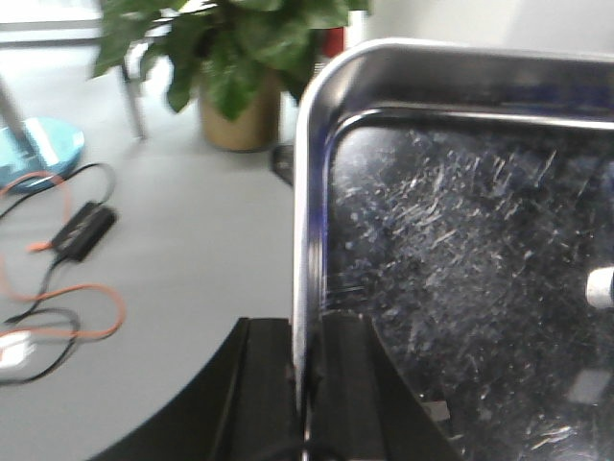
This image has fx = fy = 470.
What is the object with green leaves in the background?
It is a potted plant.
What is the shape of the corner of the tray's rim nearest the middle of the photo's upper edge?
It is rounded.
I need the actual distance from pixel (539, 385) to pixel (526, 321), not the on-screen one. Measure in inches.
Roughly 1.2 inches.
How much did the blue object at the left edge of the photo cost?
The photo does not show the price of the blue object, so its cost cannot be determined.
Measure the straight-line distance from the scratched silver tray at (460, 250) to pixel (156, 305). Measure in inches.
Roughly 43.7 inches.
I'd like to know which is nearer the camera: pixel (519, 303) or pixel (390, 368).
Pixel (390, 368).
